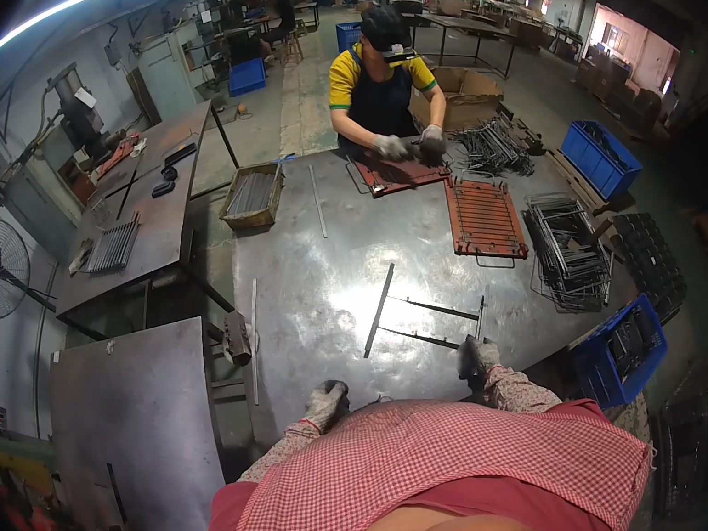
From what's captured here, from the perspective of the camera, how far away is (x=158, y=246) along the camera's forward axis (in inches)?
29.91

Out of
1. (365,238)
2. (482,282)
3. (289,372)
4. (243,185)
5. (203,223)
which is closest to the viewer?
(289,372)

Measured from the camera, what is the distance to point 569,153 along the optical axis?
70.25 inches

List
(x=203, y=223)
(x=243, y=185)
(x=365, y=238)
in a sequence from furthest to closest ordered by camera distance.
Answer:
(x=203, y=223) → (x=243, y=185) → (x=365, y=238)

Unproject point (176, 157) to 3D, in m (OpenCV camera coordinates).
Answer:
(-0.787, -0.479, 1.004)

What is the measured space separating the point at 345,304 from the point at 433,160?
0.613 metres

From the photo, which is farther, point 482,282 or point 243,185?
point 243,185

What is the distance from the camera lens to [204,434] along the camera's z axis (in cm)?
44.2

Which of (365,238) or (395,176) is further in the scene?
(395,176)

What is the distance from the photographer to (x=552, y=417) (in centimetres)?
19.8

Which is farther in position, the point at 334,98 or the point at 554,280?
the point at 334,98

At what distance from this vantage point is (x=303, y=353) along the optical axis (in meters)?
0.664

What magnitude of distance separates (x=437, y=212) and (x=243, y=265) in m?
0.623

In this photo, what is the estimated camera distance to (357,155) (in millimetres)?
1011

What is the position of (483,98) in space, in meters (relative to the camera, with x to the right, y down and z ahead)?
(0.862, -1.144, 1.533)

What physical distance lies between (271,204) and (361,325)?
0.472 m

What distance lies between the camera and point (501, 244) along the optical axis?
77.7 cm

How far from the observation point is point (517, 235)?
2.611ft

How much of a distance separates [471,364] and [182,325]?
0.703 meters

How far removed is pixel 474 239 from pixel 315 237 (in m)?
0.474

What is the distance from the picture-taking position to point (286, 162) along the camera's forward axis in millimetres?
1033

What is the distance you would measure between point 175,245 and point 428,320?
2.542ft

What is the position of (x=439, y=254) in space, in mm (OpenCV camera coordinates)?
(246, -31, 786)
